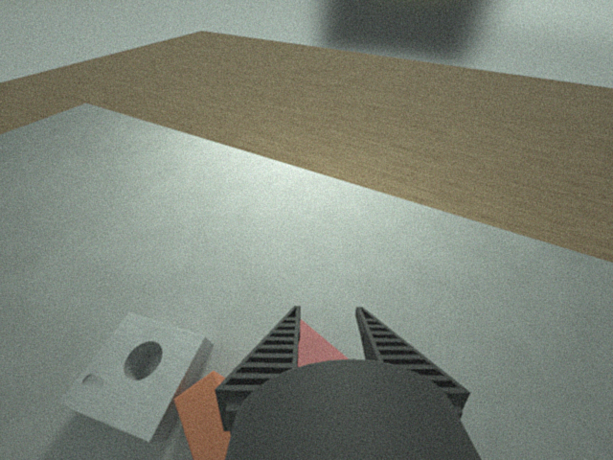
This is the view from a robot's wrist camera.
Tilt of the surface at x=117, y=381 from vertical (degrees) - 90°
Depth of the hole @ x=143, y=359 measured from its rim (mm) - 34 mm
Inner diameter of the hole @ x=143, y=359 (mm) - 37 mm
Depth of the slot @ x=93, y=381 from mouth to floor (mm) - 3 mm
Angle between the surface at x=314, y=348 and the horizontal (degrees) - 0°
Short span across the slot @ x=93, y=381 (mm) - 10 mm
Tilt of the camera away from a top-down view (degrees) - 40°
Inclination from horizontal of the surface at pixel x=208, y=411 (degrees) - 0°
